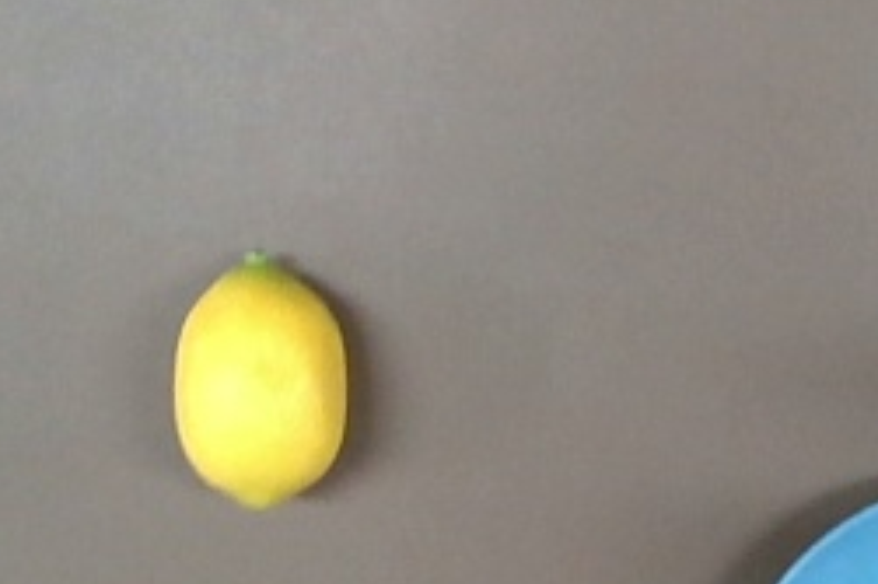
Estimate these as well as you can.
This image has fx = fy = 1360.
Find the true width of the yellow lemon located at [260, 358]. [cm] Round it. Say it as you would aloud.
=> six centimetres
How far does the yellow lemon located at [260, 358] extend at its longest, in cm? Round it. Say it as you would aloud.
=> nine centimetres
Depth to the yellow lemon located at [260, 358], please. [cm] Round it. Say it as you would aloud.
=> forty-eight centimetres
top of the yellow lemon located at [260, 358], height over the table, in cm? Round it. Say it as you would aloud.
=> six centimetres
